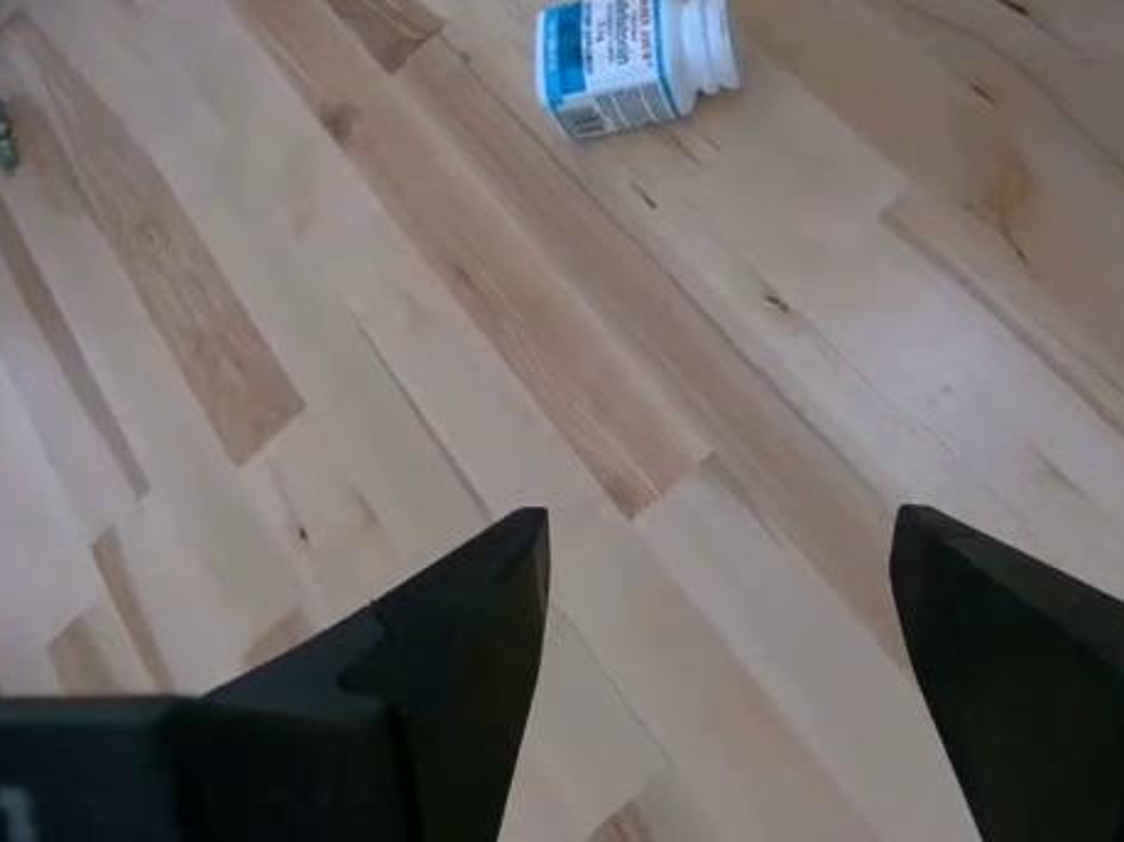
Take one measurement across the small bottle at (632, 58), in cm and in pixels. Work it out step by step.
Physical size ~ 8.2 cm
Opposite edges: (537, 80), (731, 36)
Size in the image = sqrt((731 - 537)**2 + (80 - 36)**2) = 199 px
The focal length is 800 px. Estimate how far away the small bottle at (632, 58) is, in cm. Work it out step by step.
Distance = focal length * physical size / size in the image = 800 * 8.2 / 199 = 33.0 cm
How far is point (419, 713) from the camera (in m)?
0.06
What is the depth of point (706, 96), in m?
0.35
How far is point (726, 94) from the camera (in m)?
0.35
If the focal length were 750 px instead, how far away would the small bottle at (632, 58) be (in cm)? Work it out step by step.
Distance = focal length * physical size / size in the image = 750 * 8.2 / 199 = 30.9 cm
